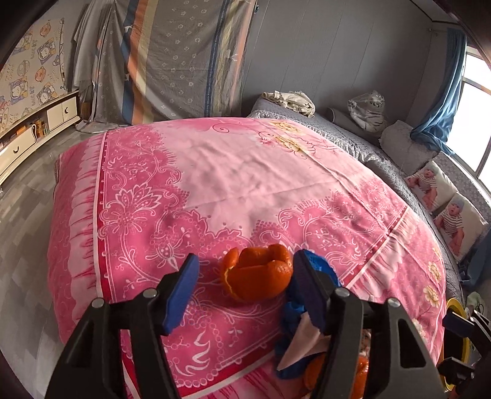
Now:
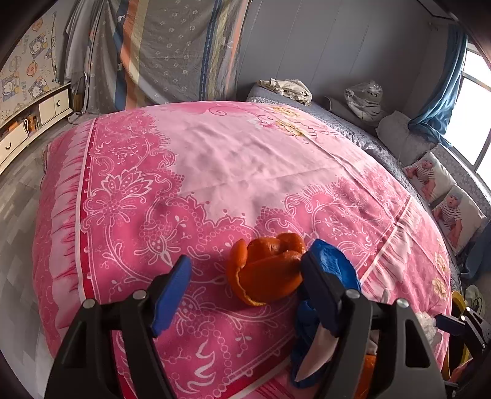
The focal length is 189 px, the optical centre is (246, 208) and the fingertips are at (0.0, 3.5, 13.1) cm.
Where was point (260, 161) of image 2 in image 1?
[257, 178]
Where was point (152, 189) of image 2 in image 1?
[161, 203]
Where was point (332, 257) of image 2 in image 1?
[317, 265]
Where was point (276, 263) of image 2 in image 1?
[263, 270]
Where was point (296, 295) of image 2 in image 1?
[284, 297]
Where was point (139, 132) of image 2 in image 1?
[148, 149]
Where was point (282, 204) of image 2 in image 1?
[275, 218]
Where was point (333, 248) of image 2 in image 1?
[319, 258]
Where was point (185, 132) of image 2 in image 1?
[190, 150]
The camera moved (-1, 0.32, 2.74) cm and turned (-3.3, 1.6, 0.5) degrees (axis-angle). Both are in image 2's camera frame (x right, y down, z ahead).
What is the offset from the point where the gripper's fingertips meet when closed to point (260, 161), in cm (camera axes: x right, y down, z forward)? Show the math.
Match in image 1: (257, 178)
Lens distortion: small
Without the rotation = (257, 178) rotated by (3.3, -1.6, -0.5) degrees = (251, 167)
Disparity in x = 251 − 260 = -9 px, too small to triangulate
Depth ≈ 26.6 cm
Right of the camera ≈ 2.0 cm
Down from the camera ≈ -6.8 cm
From the fingertips = (right, down, depth) − fingertips = (2.0, -6.8, 26.6) − (0.0, 3.5, 13.1) = (2.0, -10.3, 13.5) cm
Between the fingers? no
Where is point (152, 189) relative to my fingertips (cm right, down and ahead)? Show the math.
Match in image 1: (161, 203)
Lens distortion: small
Without the rotation = (161, 203) rotated by (3.3, -1.6, -0.5) degrees = (154, 193)
Disparity in y = 193 − 189 = 4 px, too small to triangulate
Depth ≈ 17.7 cm
Right of the camera ≈ -9.6 cm
Down from the camera ≈ -2.0 cm
From the fingertips = (right, down, depth) − fingertips = (-9.6, -2.0, 17.7) − (0.0, 3.5, 13.1) = (-9.6, -5.5, 4.6) cm
Between the fingers? no
